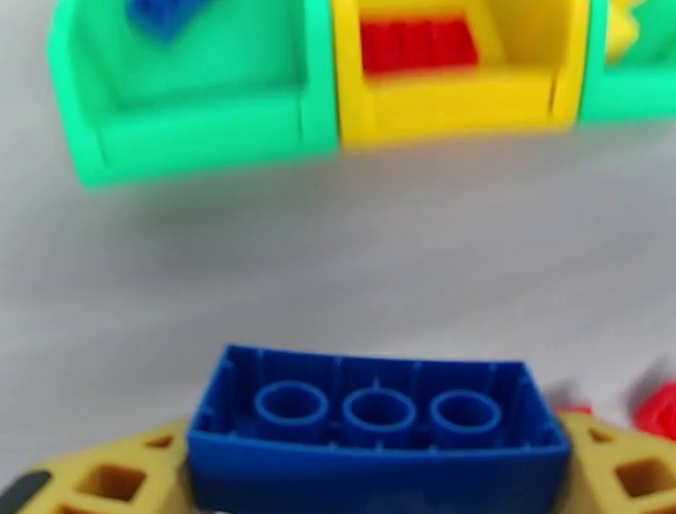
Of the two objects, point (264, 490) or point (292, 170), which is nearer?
point (264, 490)

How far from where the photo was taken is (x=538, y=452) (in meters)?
0.074

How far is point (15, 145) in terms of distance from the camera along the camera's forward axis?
24.7 centimetres

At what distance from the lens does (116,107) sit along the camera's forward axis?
9.55 inches

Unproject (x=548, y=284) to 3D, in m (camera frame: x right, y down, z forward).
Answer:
(0.105, 0.015, 0.249)

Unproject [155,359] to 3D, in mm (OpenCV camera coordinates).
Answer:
(-84, 49, 227)

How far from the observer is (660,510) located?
56mm

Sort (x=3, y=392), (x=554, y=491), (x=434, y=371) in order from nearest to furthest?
(x=554, y=491), (x=434, y=371), (x=3, y=392)

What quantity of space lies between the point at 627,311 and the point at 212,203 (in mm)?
221

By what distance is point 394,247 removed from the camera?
0.248 m

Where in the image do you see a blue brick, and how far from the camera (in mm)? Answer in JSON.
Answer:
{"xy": [382, 439], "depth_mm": 81}

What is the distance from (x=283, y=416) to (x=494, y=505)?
40 mm

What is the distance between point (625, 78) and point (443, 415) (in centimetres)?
22.1

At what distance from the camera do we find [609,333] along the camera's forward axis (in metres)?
0.244

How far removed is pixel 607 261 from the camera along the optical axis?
25.3 cm

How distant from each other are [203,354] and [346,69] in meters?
0.139

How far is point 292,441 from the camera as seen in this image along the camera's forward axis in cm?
8.2
